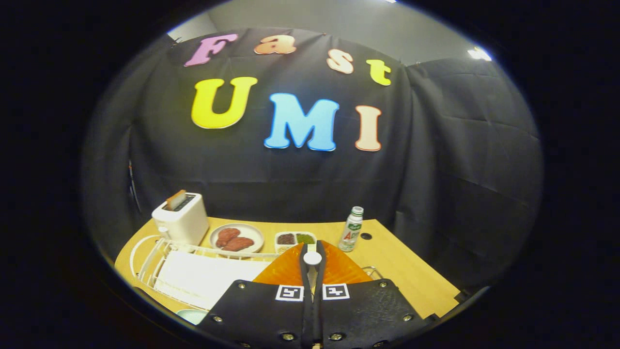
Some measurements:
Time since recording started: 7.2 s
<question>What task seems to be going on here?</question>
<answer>A gripper seems to be set up to handle food items, perhaps to prepare a breakfast.</answer>
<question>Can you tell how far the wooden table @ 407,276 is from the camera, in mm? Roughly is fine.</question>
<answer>361mm</answer>
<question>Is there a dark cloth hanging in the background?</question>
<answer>Yes, a dark cloth hangs behind the table.</answer>
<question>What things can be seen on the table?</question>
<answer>Toaster, plate of food, divided dish, bottle, wire rack</answer>
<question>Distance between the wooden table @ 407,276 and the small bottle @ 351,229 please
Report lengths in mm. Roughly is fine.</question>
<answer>287mm</answer>
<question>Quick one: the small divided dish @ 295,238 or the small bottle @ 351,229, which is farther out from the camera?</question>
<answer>the small divided dish</answer>
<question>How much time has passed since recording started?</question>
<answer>7.2 seconds have passed since recording started.</answer>
